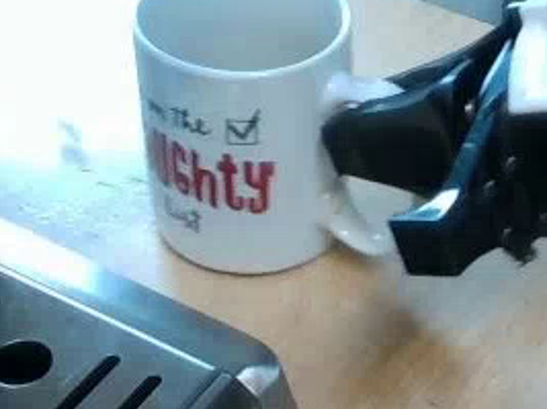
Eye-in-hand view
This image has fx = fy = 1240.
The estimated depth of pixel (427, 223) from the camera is 13.7 in.
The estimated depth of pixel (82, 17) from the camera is 24.9 in.
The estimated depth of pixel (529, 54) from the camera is 14.5 in.
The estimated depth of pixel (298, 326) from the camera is 18.7 in.
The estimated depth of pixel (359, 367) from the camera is 18.0 in.
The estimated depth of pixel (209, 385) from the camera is 14.8 in.
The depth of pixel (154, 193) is 19.1 in.
